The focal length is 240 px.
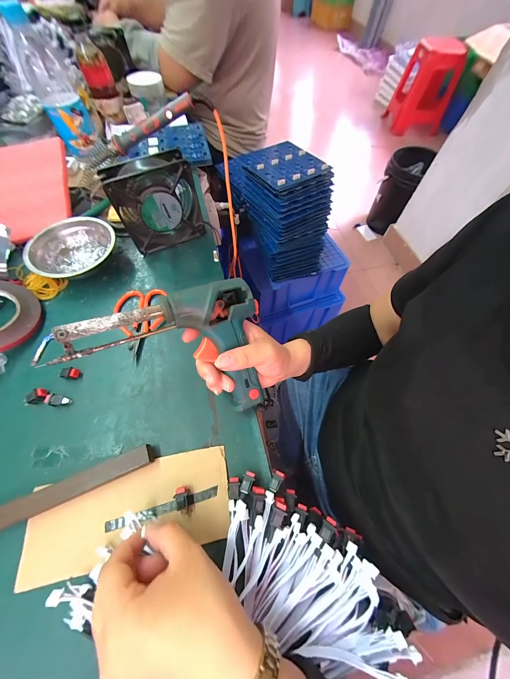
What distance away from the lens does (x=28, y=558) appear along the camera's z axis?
22.2 centimetres

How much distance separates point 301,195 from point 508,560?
64.6cm

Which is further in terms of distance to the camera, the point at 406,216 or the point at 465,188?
the point at 406,216

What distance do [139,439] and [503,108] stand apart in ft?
4.869

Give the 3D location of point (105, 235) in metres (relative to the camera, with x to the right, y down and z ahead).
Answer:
(-0.255, -0.178, 0.407)

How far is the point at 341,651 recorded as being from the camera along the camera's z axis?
19.8 centimetres

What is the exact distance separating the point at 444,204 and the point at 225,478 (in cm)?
156.5

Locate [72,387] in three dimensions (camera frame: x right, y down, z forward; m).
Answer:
(-0.231, 0.061, 0.301)

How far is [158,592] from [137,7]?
136.0 centimetres

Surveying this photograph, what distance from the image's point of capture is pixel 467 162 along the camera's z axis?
1028 millimetres

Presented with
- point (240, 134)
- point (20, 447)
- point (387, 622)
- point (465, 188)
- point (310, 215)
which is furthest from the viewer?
point (465, 188)

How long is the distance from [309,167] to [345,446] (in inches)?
23.96

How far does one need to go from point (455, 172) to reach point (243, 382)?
4.827 ft

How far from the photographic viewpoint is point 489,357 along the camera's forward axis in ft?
0.526

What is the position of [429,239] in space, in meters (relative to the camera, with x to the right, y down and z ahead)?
(0.958, -0.550, 1.311)

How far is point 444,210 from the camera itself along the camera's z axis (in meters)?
1.193

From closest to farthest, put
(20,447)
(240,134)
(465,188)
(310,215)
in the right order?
(20,447), (310,215), (240,134), (465,188)

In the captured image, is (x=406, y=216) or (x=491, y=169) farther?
(x=406, y=216)

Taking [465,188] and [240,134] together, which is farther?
[465,188]

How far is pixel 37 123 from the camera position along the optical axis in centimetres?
53.6

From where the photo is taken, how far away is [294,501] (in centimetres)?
24.8

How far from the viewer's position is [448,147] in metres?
1.048

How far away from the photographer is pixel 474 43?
1480mm
